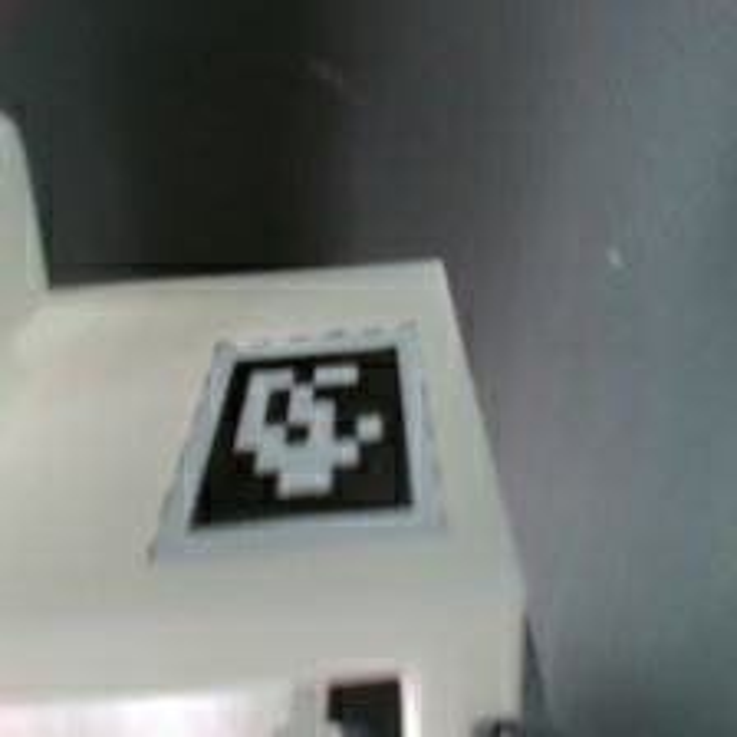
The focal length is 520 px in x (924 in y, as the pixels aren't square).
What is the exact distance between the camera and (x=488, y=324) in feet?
0.398

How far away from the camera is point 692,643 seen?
14.6 centimetres

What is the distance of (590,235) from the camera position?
0.386 ft

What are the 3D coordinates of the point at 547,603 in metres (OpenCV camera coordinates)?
(0.047, 0.037, 0.140)

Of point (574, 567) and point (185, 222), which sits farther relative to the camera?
point (574, 567)

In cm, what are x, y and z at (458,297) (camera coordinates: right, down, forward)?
(2.0, -0.8, 11.9)

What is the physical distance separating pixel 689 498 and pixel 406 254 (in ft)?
0.272

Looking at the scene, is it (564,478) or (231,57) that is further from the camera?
(564,478)

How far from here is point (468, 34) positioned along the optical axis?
107 millimetres

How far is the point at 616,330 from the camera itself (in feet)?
0.404

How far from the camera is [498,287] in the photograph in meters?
0.119

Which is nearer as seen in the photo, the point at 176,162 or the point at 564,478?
the point at 176,162

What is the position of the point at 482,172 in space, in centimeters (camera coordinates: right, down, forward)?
(2.4, -2.3, 11.3)

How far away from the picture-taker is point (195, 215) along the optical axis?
113 millimetres

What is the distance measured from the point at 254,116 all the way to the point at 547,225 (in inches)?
2.57

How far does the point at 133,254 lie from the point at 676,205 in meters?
0.120

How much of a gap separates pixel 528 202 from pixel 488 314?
0.017 metres

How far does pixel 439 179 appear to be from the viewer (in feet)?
0.372

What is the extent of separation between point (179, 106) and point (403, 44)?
47 mm

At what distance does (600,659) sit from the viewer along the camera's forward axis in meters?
0.146

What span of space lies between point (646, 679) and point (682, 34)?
0.098 metres
